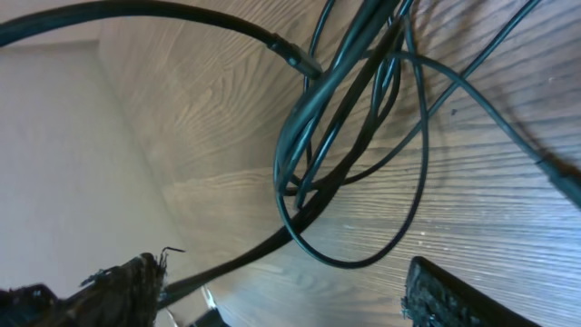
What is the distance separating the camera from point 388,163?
0.242 meters

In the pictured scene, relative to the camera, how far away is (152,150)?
717mm

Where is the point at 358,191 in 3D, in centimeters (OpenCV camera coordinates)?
(6.6, 2.8, 27.8)

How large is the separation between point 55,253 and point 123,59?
457mm

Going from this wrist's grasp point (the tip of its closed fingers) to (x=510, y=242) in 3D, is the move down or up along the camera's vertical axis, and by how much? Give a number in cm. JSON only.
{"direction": "down", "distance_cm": 1.9}

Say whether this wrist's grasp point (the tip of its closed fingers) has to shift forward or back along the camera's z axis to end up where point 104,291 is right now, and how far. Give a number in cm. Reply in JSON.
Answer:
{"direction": "back", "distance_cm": 2.7}

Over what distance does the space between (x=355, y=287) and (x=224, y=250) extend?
0.345m

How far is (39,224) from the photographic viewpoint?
25.32 inches

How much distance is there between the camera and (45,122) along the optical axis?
2.210 feet

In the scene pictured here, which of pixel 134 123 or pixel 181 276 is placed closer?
pixel 134 123

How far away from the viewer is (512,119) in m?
0.170

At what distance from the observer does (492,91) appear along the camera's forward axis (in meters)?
0.172

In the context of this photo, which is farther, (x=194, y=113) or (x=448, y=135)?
(x=194, y=113)

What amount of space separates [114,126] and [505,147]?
2.716ft

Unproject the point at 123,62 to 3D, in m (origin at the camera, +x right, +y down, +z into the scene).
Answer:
(-0.349, -0.212, 0.621)

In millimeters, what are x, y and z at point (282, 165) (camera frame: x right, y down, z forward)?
(-2, 2, 124)

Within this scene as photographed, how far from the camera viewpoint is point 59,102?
0.693 metres

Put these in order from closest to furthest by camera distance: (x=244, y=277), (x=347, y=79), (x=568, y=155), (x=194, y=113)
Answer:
1. (x=568, y=155)
2. (x=347, y=79)
3. (x=194, y=113)
4. (x=244, y=277)

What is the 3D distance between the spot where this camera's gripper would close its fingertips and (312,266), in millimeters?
310

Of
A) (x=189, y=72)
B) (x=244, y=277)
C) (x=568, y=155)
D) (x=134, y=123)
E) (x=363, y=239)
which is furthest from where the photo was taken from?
(x=134, y=123)

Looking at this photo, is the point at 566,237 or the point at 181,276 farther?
the point at 181,276

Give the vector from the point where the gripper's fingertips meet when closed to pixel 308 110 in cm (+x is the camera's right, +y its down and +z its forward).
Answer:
(0.8, -5.5, 1.8)

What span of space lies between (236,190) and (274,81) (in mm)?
215

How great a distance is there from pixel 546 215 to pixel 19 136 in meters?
0.888

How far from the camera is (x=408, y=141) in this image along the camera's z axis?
0.728ft

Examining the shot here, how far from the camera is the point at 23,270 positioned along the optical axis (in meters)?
0.617

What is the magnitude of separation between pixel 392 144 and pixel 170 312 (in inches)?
31.15
